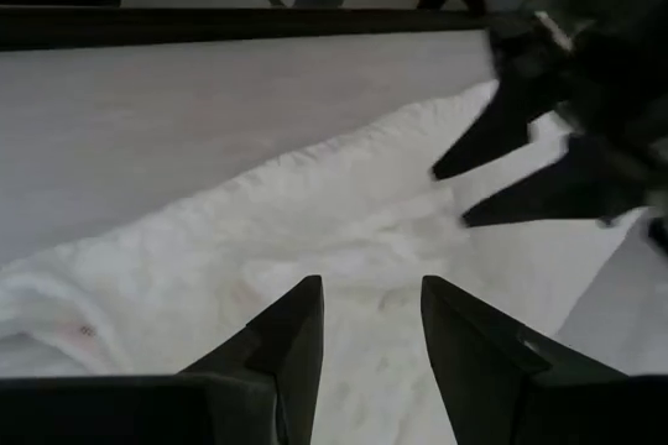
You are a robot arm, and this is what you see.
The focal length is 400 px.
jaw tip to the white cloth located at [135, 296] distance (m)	0.164
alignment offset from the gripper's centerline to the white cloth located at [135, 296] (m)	left by 0.121, down by 0.056
